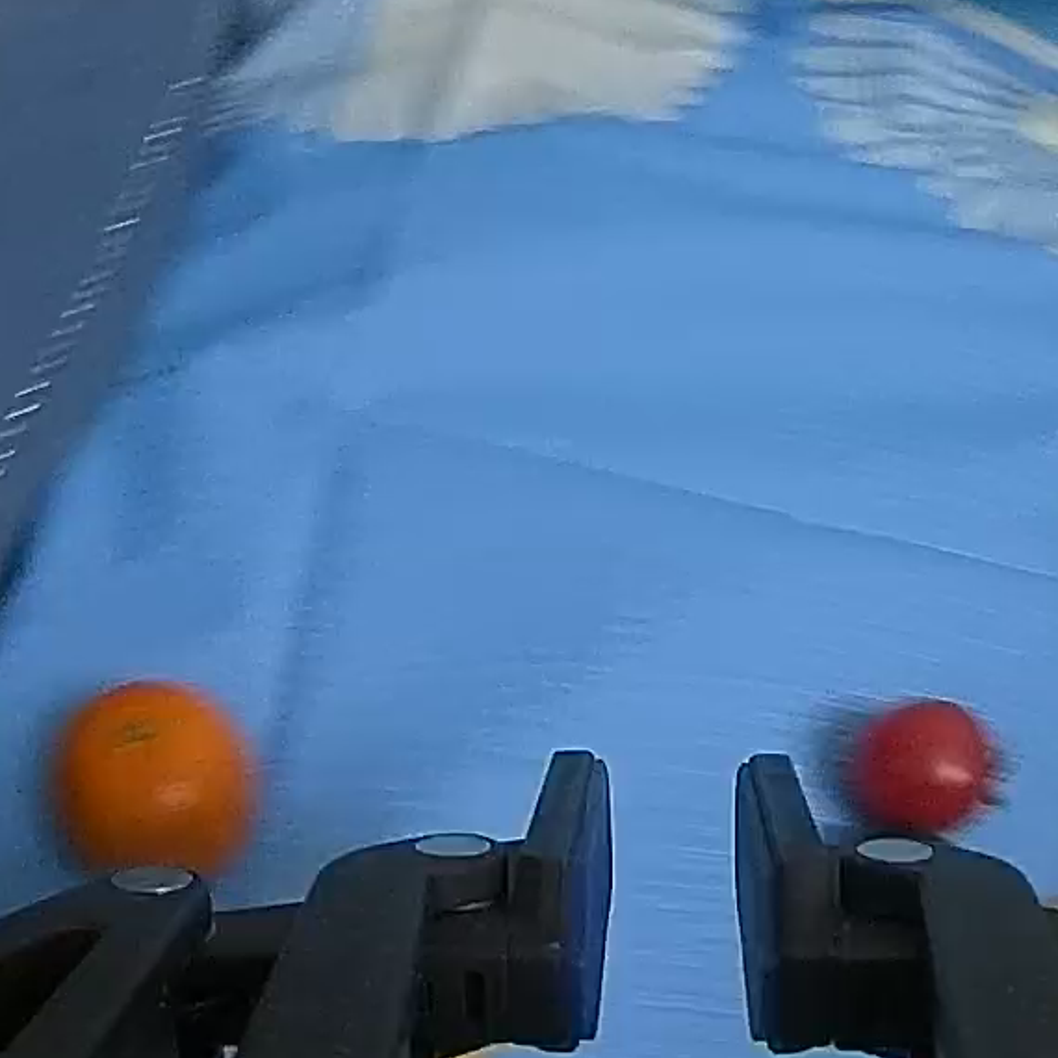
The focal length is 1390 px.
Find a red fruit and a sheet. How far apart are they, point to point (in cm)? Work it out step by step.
Red fruit: pixel (917, 763), depth ≈ 29.4 cm
Sheet: pixel (537, 364), depth ≈ 36.2 cm
Difference in the image plane ≈ 12.8 cm
Depth difference = 36.2 - 29.4 = 6.8 cm
Total distance = √(difference in the image plane² + depth difference²) = √(12.8² + 6.8²) = 14.5 cm
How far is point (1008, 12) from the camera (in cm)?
51.6
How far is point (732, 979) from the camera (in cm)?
26.9
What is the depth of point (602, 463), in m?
0.349
